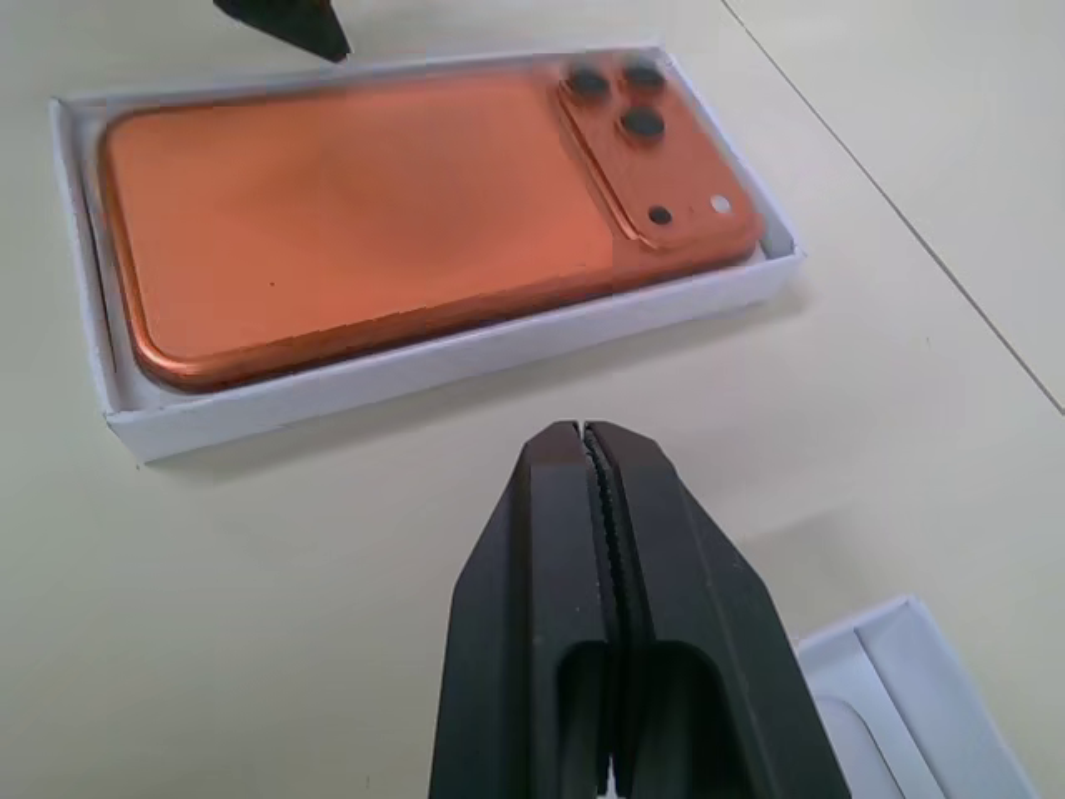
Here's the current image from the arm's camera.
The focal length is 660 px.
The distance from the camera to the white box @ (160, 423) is 5.4 inches.
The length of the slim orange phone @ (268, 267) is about 6.6 inches.
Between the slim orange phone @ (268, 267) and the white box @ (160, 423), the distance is 1.7 inches.
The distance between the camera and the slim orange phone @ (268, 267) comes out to 6.0 inches.
